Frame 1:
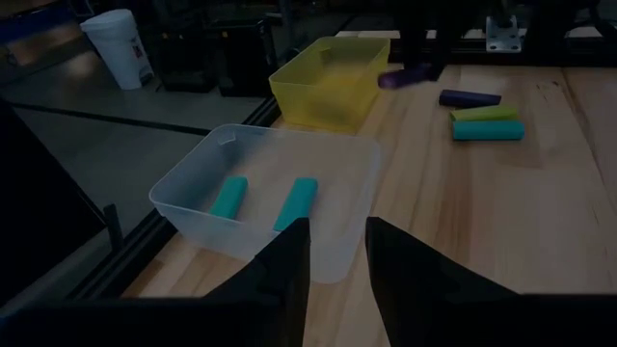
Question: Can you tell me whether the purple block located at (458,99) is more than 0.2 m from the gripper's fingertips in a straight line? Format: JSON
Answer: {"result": true}

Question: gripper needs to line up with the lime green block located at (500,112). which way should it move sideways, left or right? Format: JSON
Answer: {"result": "right"}

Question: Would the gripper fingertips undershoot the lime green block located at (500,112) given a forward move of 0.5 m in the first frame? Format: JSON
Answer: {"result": false}

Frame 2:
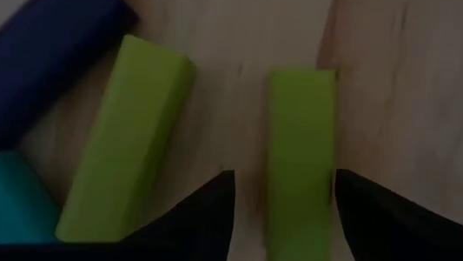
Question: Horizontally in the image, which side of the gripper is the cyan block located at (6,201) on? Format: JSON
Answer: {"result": "left"}

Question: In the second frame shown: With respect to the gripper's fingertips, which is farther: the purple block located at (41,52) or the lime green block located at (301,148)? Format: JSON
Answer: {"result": "purple block"}

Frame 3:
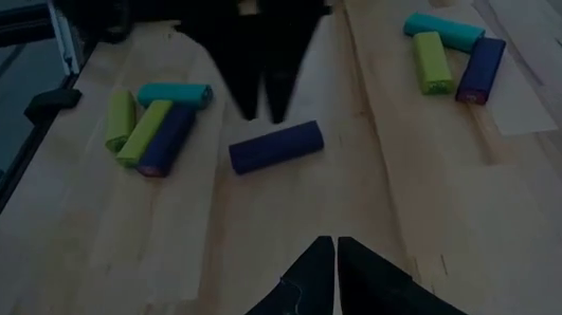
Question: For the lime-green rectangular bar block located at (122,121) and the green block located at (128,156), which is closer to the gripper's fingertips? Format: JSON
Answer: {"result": "green block"}

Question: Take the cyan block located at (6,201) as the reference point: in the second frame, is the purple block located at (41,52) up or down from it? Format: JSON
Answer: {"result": "up"}

